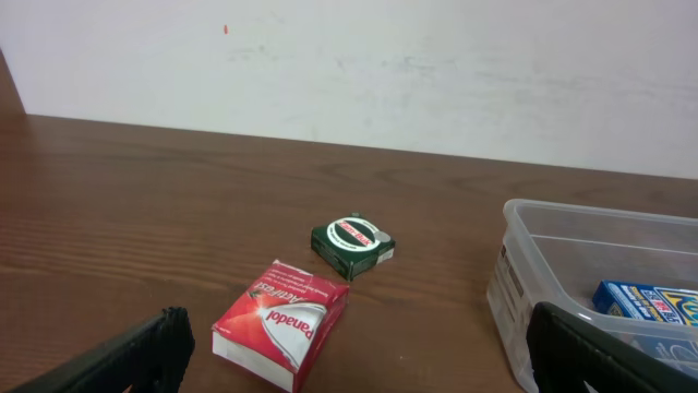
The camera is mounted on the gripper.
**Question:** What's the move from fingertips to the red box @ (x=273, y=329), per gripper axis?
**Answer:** Left: 5.4 cm, down: 11.8 cm, forward: 11.0 cm.

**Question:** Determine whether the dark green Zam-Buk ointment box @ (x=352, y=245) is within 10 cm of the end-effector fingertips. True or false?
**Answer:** False.

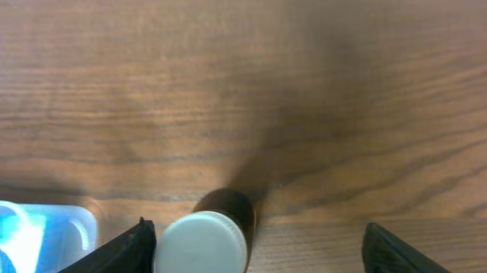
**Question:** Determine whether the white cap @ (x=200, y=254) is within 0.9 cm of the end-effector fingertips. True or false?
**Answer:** False.

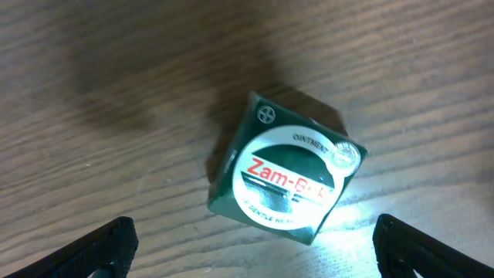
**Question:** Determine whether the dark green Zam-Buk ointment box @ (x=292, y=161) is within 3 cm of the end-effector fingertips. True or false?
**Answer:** False.

